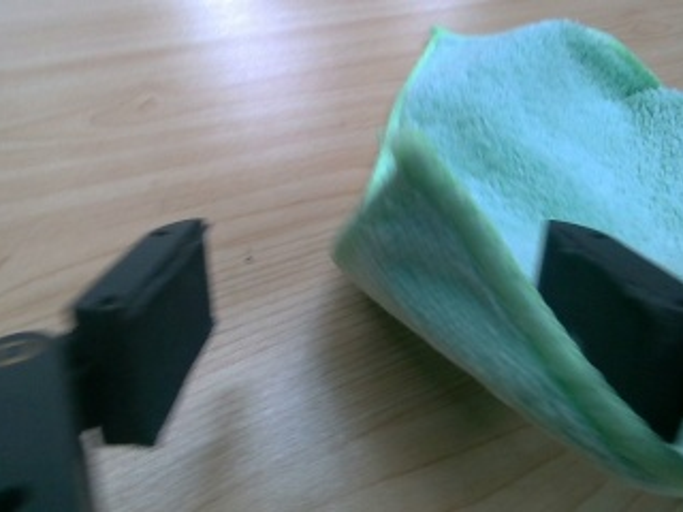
Operator: Estimate depth: the cloth at (575,161). Give it in cm.
Robot: about 18.8 centimeters
Operator: What depth does the camera see the spot at pixel (116,391) at, in cm?
Robot: about 7.2 centimeters
Operator: How far does the spot at pixel (188,250) lie from the point of view of this shot, in cm?
Robot: about 9.2 centimeters
Operator: Which of the spot at pixel (306,62) and the spot at pixel (92,152) is at the front, depth-wise?
Robot: the spot at pixel (92,152)
